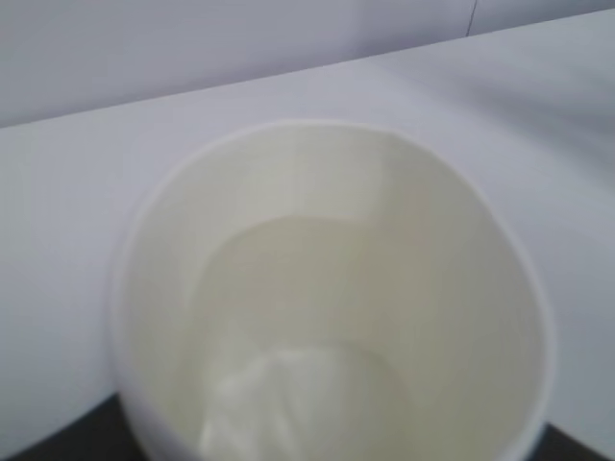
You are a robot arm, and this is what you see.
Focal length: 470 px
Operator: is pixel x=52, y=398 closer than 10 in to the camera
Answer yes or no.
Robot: yes
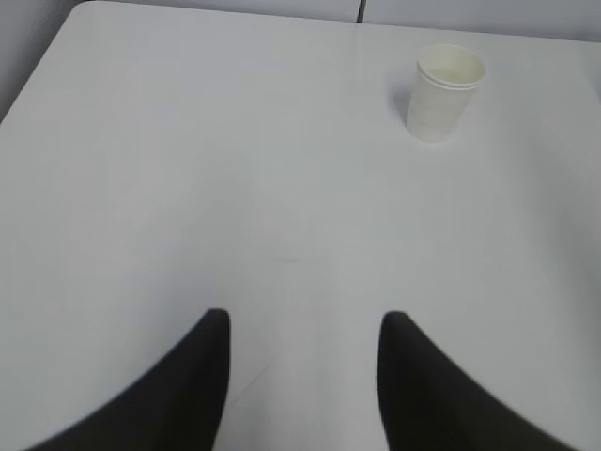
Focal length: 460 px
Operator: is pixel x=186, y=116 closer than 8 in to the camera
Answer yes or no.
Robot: no
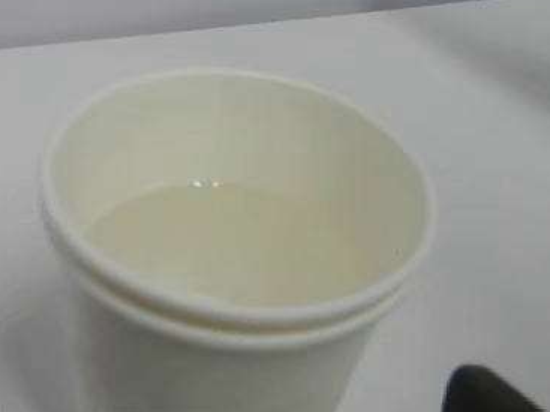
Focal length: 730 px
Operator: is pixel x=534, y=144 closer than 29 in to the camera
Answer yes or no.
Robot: yes
